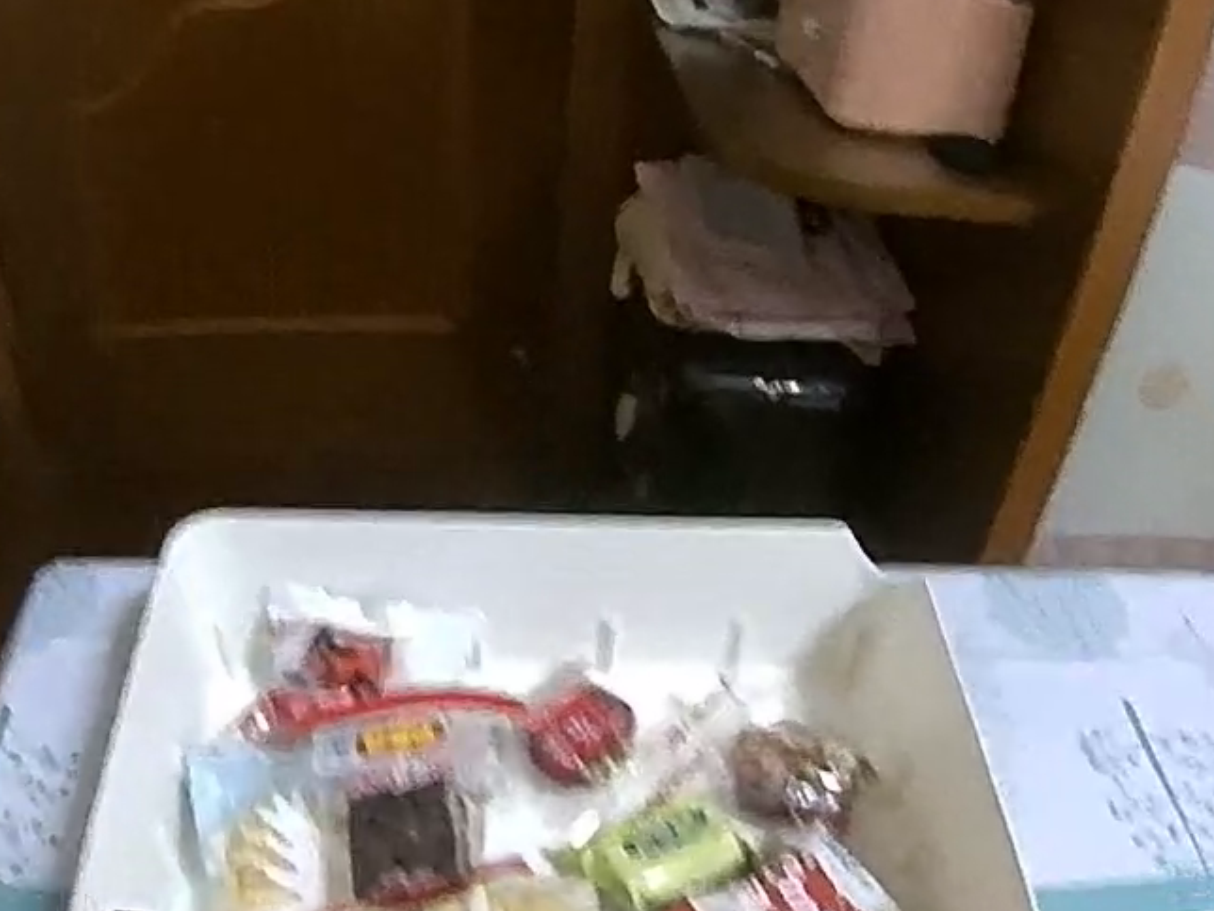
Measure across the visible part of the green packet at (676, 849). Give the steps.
True size ~ 6.2 cm
Endpoints: (594, 889), (738, 820)
Size in the image = sqrt((738 - 594)**2 + (889 - 820)**2) = 160 px
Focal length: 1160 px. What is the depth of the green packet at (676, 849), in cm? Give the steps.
Distance from the camera = focal length * true size / size in the image = 1160 * 6.2 / 160 = 45.0 cm
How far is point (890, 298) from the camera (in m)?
1.196
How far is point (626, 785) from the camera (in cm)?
48.1
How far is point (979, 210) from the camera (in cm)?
90.0
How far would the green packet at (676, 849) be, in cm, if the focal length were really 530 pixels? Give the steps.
Distance from the camera = focal length * true size / size in the image = 530 * 6.2 / 160 = 20.5 cm
